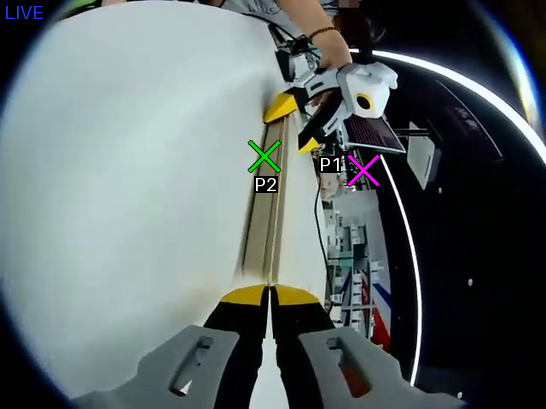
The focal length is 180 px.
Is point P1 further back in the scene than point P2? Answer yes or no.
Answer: Yes.
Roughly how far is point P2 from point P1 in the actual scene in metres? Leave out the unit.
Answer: 6.12
